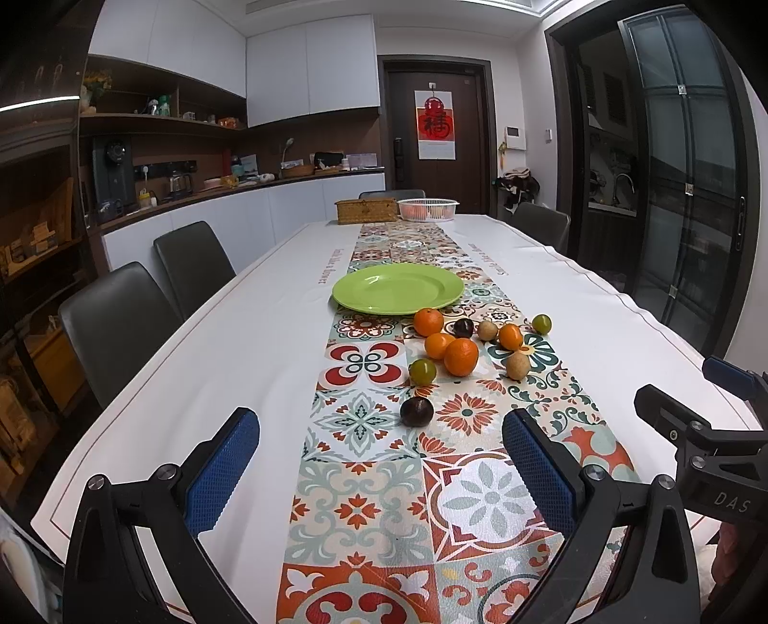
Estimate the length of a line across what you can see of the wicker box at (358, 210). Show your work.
Real size ≈ 25.1 cm
Opposite edges: (337, 212), (397, 209)
Apparent size = sqrt((397 - 337)^2 + (212 - 209)^2) = 60 px
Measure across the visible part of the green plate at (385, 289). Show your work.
Real size ≈ 21.6 cm
Opposite edges: (332, 288), (462, 288)
Apparent size = 462 - 332 = 130 px
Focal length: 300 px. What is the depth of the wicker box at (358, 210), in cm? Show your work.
Distance = focal length * real size / apparent size = 300 * 25.1 / 60 = 125.5 cm
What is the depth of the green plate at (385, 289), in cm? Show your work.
Distance = focal length * real size / apparent size = 300 * 21.6 / 130 = 49.8 cm
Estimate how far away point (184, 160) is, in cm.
141.5
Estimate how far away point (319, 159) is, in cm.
204.4
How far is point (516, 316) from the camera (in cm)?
41.5
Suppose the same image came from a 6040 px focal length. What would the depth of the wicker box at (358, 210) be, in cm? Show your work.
Distance = focal length * real size / apparent size = 6040 * 25.1 / 60 = 2526.7 cm
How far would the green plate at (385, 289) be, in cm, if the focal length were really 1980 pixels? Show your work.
Distance = focal length * real size / apparent size = 1980 * 21.6 / 130 = 329.0 cm
